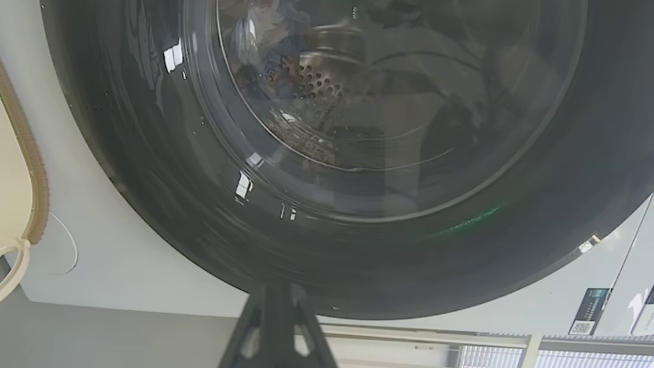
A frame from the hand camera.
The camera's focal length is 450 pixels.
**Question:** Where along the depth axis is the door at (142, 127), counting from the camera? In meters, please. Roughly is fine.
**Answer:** 0.35 meters

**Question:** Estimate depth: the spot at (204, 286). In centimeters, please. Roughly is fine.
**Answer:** 47 centimeters

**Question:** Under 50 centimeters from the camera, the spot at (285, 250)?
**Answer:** Yes

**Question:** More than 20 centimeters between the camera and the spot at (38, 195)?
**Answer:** Yes

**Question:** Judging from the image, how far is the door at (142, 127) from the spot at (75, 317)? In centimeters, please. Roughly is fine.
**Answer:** 46 centimeters

